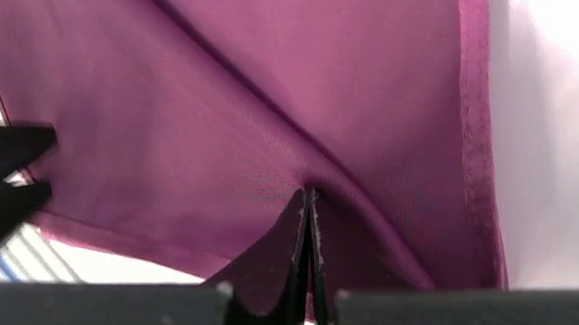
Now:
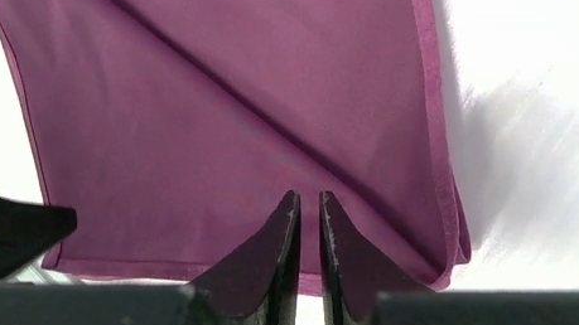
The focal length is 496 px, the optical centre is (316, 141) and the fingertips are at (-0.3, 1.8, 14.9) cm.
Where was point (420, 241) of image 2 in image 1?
[442, 253]
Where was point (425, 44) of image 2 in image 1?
out of view
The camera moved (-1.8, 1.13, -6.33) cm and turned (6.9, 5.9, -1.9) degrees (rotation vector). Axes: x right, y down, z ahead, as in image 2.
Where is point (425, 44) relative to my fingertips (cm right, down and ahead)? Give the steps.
Match in image 1: out of view, so can't triangulate
Depth by eye ~ 17.3 cm
Right of the camera = (x - centre x) * depth / focal length = (425 - 316) * 17.3 / 496 = 3.8 cm
Down from the camera = (y - centre y) * depth / focal length = (44 - 141) * 17.3 / 496 = -3.4 cm
From the fingertips = (right, down, depth) - fingertips = (3.8, -3.4, 17.3) - (-0.3, 1.8, 14.9) = (4.1, -5.2, 2.4) cm
Between the fingers? no
